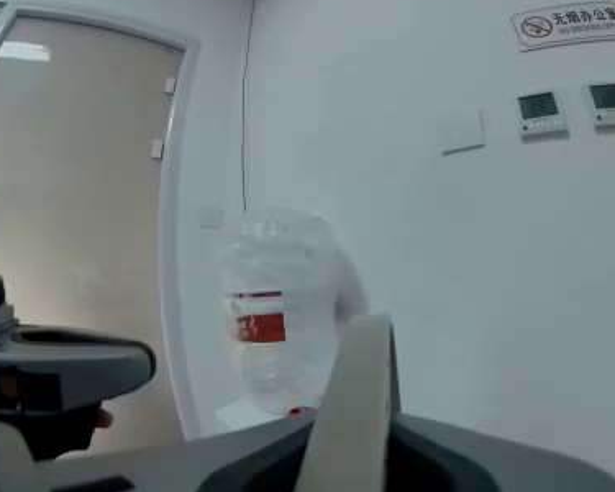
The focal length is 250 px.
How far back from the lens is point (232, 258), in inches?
19.5 in.

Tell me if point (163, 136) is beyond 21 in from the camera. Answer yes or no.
Yes.

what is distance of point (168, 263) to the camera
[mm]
991 mm.

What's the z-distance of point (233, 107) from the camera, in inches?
46.9 in.

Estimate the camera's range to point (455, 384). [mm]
379 mm.

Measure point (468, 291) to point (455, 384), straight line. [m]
0.195 m.

